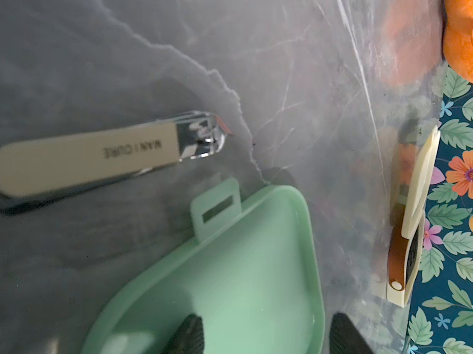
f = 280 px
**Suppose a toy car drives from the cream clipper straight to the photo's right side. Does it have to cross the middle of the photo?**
yes

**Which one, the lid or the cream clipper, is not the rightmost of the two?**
the cream clipper

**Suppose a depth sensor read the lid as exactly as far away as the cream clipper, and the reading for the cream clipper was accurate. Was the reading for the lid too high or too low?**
too low

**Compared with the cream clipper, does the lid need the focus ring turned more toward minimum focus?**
no

